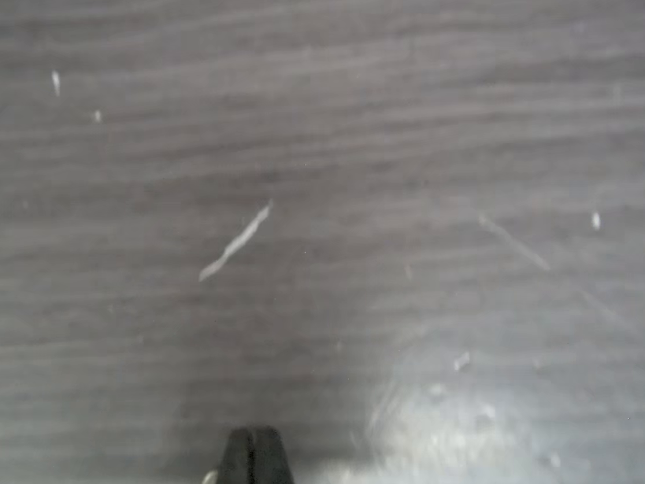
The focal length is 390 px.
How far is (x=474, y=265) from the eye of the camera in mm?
101

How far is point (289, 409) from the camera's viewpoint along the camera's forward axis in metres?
0.100

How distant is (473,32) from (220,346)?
90 millimetres

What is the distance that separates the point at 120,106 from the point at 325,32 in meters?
0.051

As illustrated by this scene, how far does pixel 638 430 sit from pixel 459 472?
4.3cm

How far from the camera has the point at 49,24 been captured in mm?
80

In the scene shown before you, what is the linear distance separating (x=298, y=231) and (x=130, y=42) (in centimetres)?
5.8

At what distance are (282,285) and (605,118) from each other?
0.265 feet

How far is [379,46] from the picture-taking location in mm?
91

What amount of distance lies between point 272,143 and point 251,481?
68 millimetres

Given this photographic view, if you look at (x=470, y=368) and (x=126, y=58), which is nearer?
(x=126, y=58)

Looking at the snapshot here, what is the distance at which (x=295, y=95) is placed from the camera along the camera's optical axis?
0.090 m

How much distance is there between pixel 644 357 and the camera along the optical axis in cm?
10.9

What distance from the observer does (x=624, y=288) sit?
106mm

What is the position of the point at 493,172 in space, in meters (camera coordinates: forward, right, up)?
(0.098, 0.038, 0.015)

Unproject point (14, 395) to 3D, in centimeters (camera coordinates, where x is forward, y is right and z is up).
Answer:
(9.0, -8.2, -3.8)

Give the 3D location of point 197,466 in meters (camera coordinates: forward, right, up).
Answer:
(0.099, -0.033, -0.055)

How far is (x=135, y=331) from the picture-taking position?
0.092 metres

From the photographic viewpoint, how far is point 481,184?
0.098 m

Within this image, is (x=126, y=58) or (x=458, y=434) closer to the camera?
(x=126, y=58)
